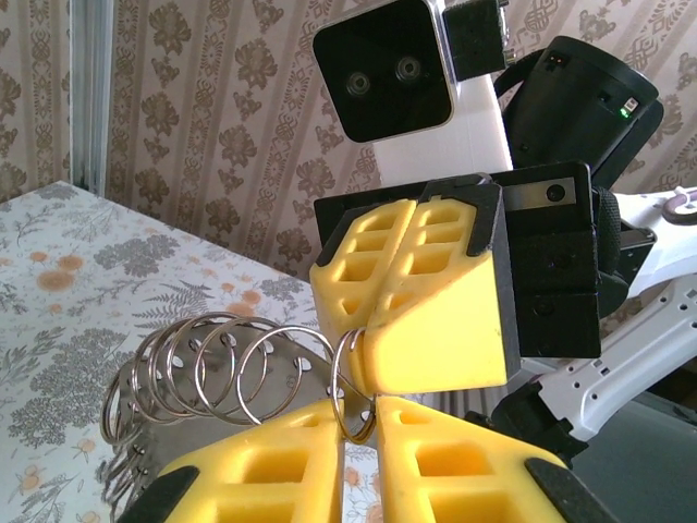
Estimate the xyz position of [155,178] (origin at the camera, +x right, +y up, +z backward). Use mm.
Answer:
(-358, 152, -765)

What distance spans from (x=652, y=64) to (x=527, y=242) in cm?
57.5

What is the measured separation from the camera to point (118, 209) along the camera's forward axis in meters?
0.714

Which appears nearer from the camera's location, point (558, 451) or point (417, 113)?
point (417, 113)

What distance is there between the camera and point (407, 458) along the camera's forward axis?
0.065 m

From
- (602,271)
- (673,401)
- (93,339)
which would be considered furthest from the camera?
(673,401)

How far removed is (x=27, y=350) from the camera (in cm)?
45.4

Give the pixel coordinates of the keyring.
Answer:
[237,376]

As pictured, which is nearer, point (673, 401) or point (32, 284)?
point (32, 284)

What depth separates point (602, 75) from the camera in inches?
7.34

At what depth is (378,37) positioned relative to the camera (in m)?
0.135

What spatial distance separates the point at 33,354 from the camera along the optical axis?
0.453m

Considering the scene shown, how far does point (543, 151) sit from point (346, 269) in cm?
13.8

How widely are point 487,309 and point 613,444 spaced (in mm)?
727

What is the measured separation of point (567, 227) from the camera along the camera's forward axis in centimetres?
14.8

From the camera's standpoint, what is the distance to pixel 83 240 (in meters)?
0.625

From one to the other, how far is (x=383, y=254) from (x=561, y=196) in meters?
0.075

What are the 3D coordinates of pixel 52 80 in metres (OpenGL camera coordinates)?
(-0.455, 0.276, -0.637)
